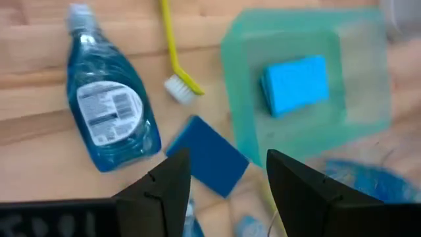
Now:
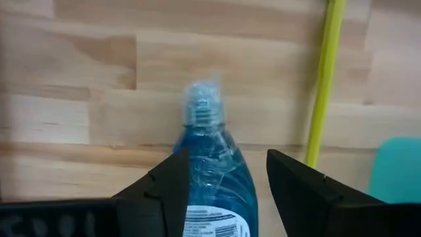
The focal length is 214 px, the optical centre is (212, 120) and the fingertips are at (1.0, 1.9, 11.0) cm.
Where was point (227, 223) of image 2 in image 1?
[119, 92]
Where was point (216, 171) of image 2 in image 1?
[99, 54]
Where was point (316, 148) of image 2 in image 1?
[174, 50]
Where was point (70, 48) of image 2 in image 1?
out of view
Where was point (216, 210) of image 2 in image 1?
[108, 83]
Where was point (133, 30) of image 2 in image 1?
out of view
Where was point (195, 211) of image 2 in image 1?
[93, 87]
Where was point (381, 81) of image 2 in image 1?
out of view
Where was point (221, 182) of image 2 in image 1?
[106, 61]
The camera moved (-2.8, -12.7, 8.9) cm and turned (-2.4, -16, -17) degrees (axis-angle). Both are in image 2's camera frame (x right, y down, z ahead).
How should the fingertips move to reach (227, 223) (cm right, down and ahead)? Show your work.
Same point in image 1: (119, 92)
Lens distortion: small
Without the rotation = (119, 92) rotated by (2.4, 16, 17) degrees = (195, 69)
Disparity in y = 69 - 223 = -154 px
Pixels from centre = 69 - 120 = -51 px
Depth = (focal length * move down - pixels from centre * move ahead) / disparity = (214 * (-12.7) - (-51) * 8.9) / (-154) = (-2717.8 - (-453.9)) / (-154) = -2263.9 / (-154) = 14.7 cm
Right of the camera = (x - centre x) * depth / focal length = (227 - 212) * 14.7 / 214 = 1.0 cm
Down from the camera = (y - centre y) * depth / focal length = (223 - 120) * 14.7 / 214 = 7.1 cm
From the fingertips = (right, down, depth) - fingertips = (1.0, 7.1, 14.7) - (1.0, 1.9, 11.0) = (0.0, 5.2, 3.7) cm
Is that point where the fingertips would close? no
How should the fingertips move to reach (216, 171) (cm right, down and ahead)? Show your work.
Same point in image 1: (99, 54)
Lens distortion: small
Without the rotation = (99, 54) rotated by (2.4, 16, 17) degrees = (188, 30)
Disparity in y = 30 - 171 = -141 px
Pixels from centre = 30 - 120 = -90 px
Depth = (focal length * move down - pixels from centre * move ahead) / disparity = (214 * (-12.7) - (-90) * 8.9) / (-141) = (-2717.8 - (-801)) / (-141) = -1916.8 / (-141) = 13.6 cm
Right of the camera = (x - centre x) * depth / focal length = (216 - 212) * 13.6 / 214 = 0.3 cm
Down from the camera = (y - centre y) * depth / focal length = (171 - 120) * 13.6 / 214 = 3.2 cm
From the fingertips = (right, down, depth) - fingertips = (0.3, 3.2, 13.6) - (1.0, 1.9, 11.0) = (-0.7, 1.3, 2.6) cm
Is that point where the fingertips would close? no
